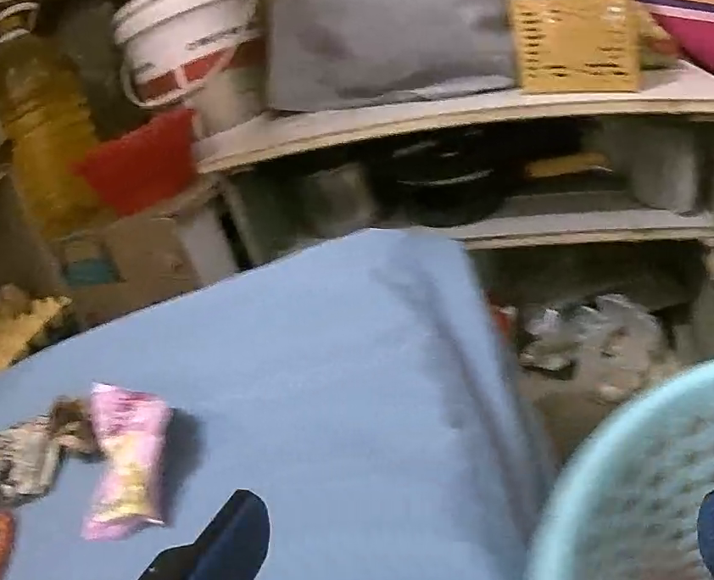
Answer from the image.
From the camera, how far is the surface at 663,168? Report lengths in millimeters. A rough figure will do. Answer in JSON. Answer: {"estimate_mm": 633}
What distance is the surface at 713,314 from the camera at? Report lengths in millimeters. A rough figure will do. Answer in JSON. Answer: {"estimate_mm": 674}
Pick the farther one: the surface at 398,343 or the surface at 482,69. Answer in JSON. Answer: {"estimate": "surface at 482,69"}
